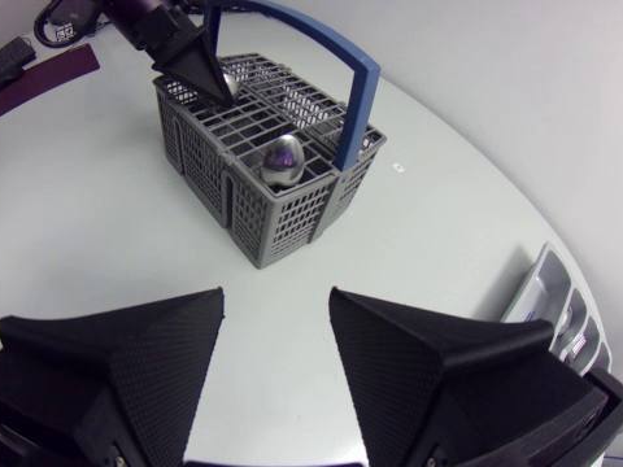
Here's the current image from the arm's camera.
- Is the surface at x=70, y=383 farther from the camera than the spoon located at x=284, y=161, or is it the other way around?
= spoon located at x=284, y=161
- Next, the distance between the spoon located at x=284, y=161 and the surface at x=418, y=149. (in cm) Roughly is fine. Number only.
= 38
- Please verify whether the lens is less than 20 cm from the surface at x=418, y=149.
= nope
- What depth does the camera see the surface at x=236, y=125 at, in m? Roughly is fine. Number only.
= 0.25
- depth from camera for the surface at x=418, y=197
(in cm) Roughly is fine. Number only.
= 42
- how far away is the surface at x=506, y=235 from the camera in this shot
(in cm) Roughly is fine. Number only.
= 43
